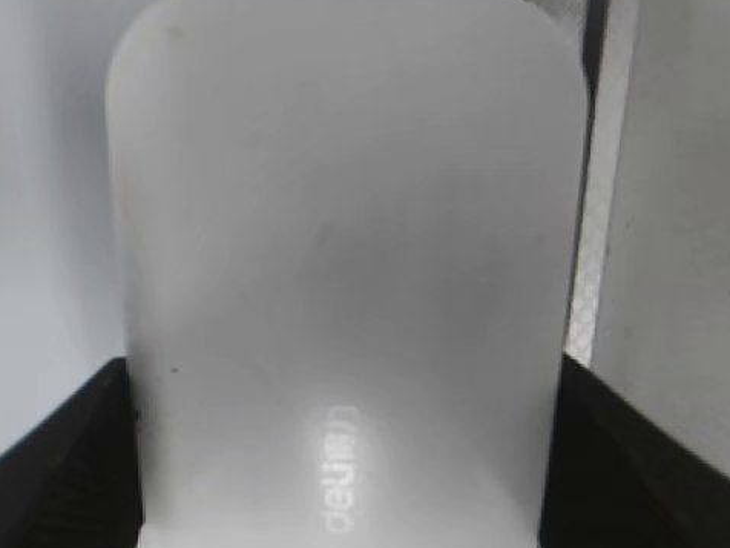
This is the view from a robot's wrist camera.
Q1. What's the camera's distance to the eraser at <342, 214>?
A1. It's 0.098 meters away.

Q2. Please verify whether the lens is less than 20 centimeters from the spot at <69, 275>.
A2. yes

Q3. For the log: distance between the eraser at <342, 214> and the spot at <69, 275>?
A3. About 0.064 meters.

